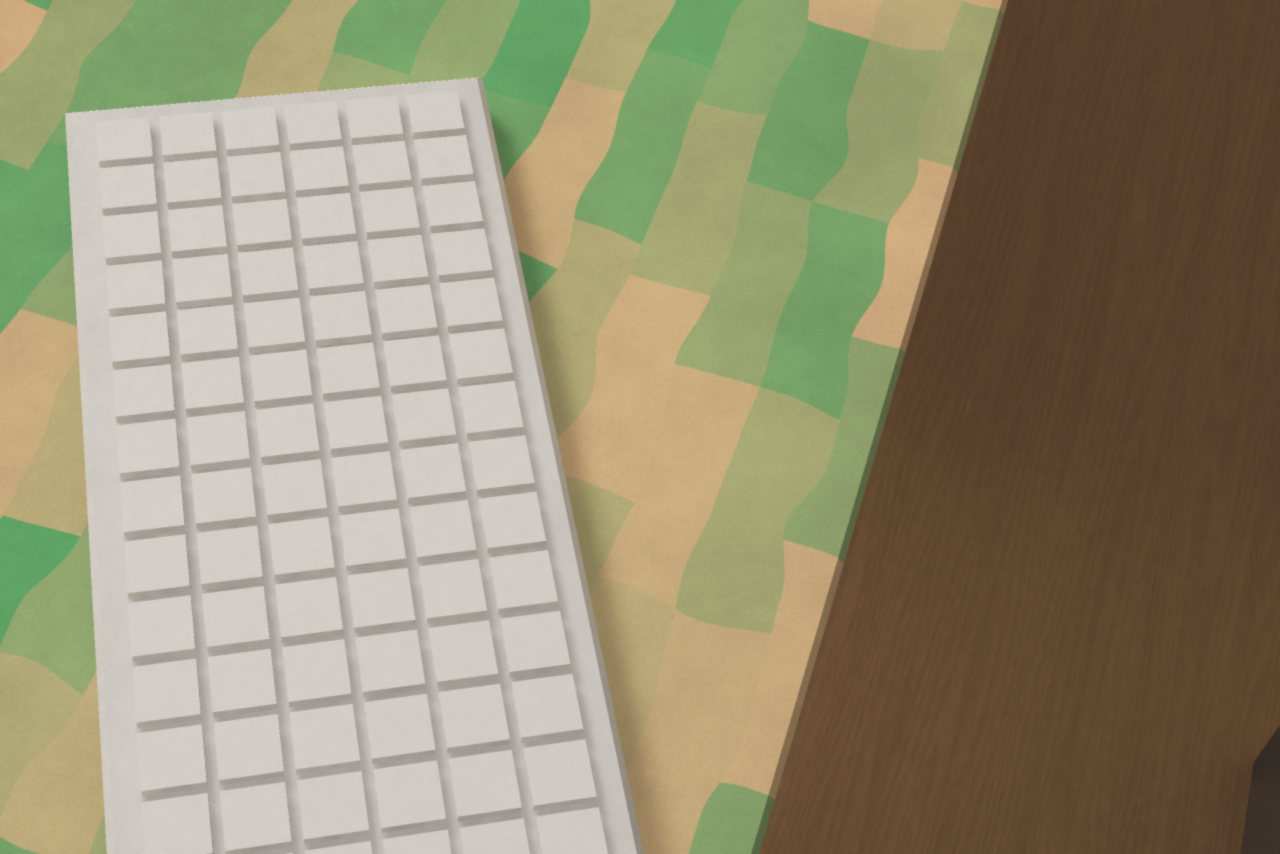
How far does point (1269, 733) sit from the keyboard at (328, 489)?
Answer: I'd say 97.4 cm.
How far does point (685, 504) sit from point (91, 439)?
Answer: I'd say 16.6 cm.
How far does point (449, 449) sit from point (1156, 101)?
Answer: I'd say 125.9 cm.
